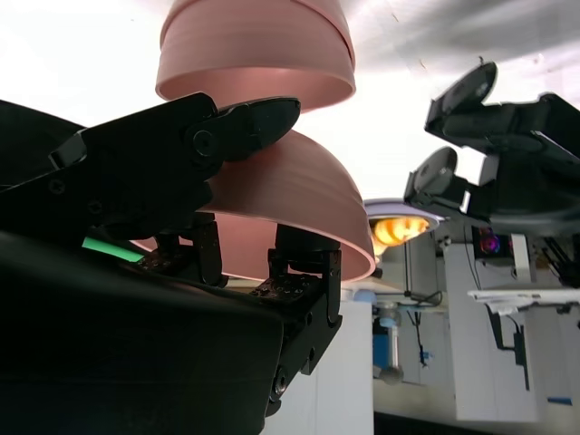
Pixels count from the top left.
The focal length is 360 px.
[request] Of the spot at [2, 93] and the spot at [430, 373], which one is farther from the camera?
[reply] The spot at [430, 373].
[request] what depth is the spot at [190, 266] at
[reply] 13 centimeters.
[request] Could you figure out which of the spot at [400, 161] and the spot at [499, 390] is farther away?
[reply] The spot at [499, 390].
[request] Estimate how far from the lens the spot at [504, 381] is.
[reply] 185 centimeters.
